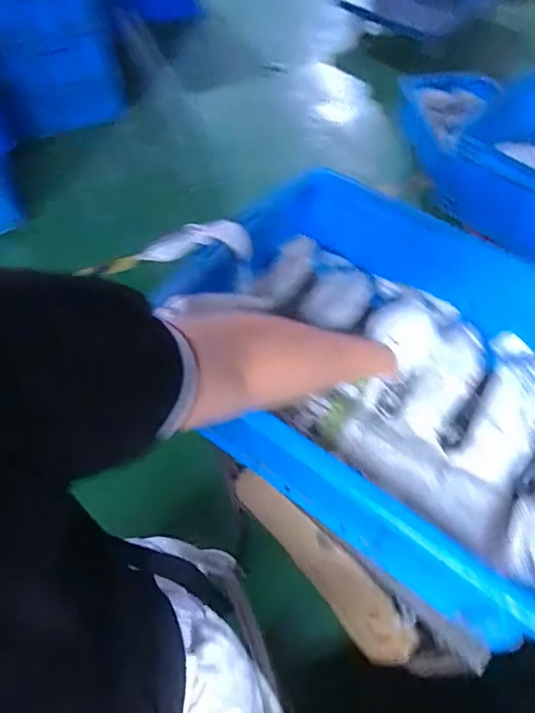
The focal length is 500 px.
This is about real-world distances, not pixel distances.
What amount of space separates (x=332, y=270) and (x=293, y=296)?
3.00 inches

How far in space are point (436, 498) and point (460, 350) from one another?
18.8 cm

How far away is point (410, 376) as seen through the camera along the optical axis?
1.878 feet

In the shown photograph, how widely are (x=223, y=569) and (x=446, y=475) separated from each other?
59.6 centimetres

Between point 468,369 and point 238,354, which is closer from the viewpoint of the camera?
point 238,354

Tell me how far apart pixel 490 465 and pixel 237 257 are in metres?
0.372

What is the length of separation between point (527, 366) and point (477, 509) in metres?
0.209

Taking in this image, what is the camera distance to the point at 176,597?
0.484 meters

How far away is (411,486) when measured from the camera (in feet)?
1.718

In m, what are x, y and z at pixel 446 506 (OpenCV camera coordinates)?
(0.190, 0.157, 0.512)

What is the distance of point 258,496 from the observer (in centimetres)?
84.2

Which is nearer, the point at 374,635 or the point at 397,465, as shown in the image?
the point at 397,465

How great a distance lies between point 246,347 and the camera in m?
0.395

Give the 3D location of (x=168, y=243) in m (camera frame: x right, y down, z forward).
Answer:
(-0.128, -0.149, 0.662)

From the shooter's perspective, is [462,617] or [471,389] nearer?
[462,617]

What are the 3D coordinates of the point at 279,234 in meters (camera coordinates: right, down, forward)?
(0.018, -0.166, 0.667)

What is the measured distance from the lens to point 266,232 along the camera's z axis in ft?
2.167

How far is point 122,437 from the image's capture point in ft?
1.011

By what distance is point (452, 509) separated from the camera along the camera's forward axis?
510 millimetres

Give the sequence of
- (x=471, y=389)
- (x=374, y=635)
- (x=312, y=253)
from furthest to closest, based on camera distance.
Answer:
(x=374, y=635), (x=312, y=253), (x=471, y=389)

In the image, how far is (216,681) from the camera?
1.509ft

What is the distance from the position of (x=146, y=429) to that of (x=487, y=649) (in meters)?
0.407

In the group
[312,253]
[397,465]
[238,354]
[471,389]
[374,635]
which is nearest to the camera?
[238,354]
